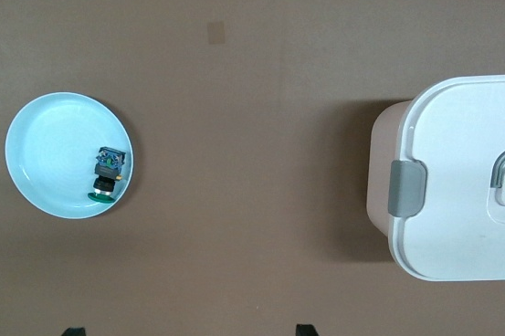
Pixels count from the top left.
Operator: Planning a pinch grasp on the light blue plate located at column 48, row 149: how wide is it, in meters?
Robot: About 0.187 m.
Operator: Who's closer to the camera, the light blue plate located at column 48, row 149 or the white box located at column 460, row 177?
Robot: The white box.
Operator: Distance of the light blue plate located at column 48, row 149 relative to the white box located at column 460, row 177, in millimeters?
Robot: About 540 mm.
